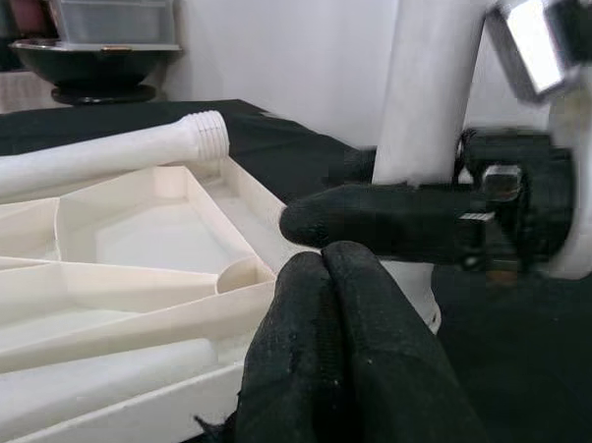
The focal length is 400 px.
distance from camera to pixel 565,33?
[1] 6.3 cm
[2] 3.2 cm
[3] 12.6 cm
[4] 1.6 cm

3

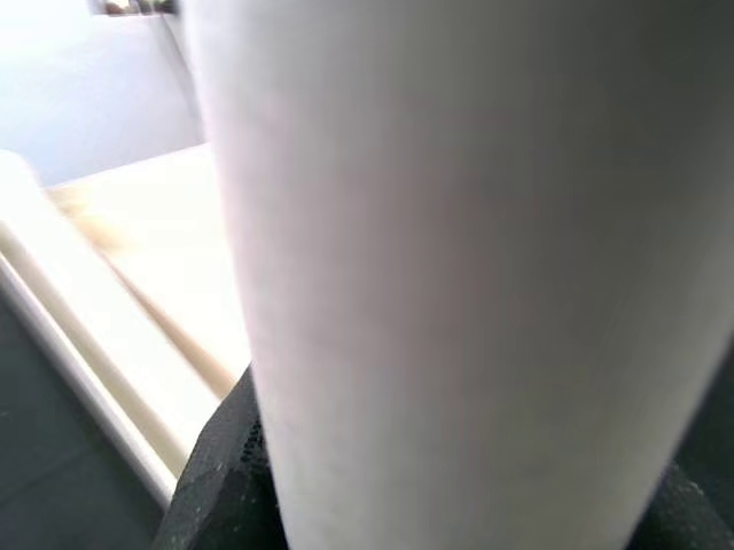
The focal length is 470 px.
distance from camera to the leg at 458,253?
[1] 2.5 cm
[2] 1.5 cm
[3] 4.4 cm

3

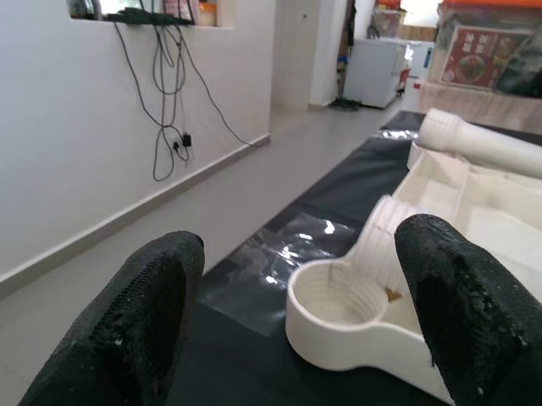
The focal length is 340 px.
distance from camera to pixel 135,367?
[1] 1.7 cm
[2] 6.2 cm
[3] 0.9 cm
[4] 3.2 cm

2

